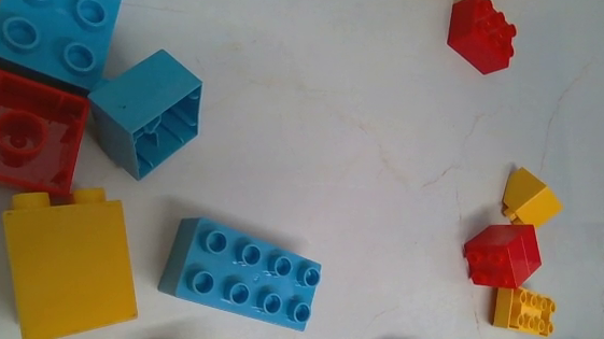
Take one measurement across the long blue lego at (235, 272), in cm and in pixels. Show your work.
Physical span ≈ 6.5 cm
Opposite edges: (171, 251), (312, 298)
Span in the image = √((312 − 171)² + (298 − 251)²) = 149 px
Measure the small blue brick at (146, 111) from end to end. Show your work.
Physical span ≈ 4.3 cm
Opposite edges: (101, 147), (193, 75)
Span in the image = √((193 − 101)² + (147 − 75)²) = 117 px
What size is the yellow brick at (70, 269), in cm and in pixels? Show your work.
Physical span ≈ 3.8 cm
Opposite edges: (61, 205), (80, 332)
Span in the image = √((80 − 61)² + (332 − 205)²) = 128 px
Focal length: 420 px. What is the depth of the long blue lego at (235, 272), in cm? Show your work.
Depth = focal length × physical span / span in the image = 420 × 6.5 / 149 = 18.3 cm
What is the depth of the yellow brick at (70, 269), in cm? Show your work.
Depth = focal length × physical span / span in the image = 420 × 3.8 / 128 = 12.5 cm
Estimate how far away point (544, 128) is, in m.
0.372
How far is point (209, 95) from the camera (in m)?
0.185
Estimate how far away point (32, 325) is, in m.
0.118
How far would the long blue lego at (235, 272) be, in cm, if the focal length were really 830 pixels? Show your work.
Depth = focal length × physical span / span in the image = 830 × 6.5 / 149 = 36.2 cm
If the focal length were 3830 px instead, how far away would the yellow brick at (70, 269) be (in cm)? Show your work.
Depth = focal length × physical span / span in the image = 3830 × 3.8 / 128 = 113.7 cm
